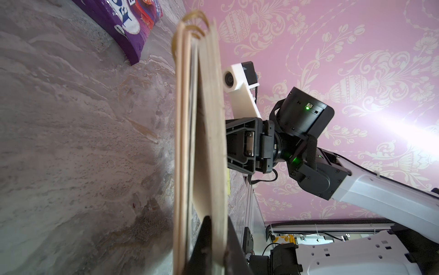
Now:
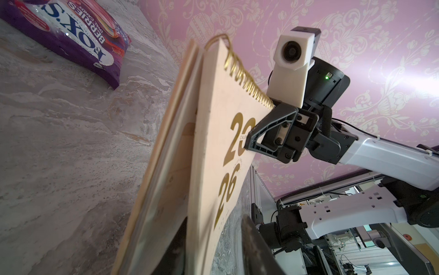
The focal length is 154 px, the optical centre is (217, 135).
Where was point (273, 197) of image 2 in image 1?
[264, 221]
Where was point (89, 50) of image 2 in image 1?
[114, 7]
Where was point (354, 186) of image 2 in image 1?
[350, 234]
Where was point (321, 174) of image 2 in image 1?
[320, 211]
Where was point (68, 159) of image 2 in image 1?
[48, 143]
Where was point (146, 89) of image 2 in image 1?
[167, 75]
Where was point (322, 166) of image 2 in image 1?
[323, 203]
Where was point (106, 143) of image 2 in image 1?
[107, 130]
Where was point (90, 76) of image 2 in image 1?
[106, 40]
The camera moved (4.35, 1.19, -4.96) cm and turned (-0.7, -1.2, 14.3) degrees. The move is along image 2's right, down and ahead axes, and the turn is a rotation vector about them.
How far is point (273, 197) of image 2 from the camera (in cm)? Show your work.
Same point in image 1: (264, 221)
Lens distortion: small, but non-square pixels can throw off triangulation
Depth ≈ 82.7 cm
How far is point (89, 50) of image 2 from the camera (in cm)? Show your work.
Same point in image 1: (114, 7)
Lens distortion: small, but non-square pixels can throw off triangulation
Depth ≈ 21.7 cm
